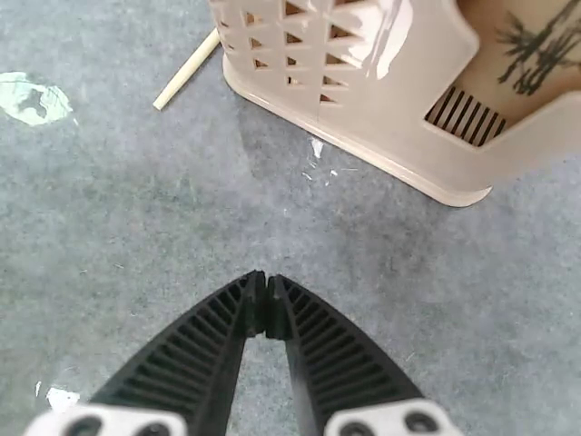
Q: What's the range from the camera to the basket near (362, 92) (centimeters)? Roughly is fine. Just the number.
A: 14
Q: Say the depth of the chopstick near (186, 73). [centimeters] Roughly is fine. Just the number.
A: 20
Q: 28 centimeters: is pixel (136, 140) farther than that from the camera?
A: No.
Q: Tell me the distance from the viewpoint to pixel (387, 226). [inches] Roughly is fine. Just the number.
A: 8
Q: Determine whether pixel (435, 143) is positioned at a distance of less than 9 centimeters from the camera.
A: No.
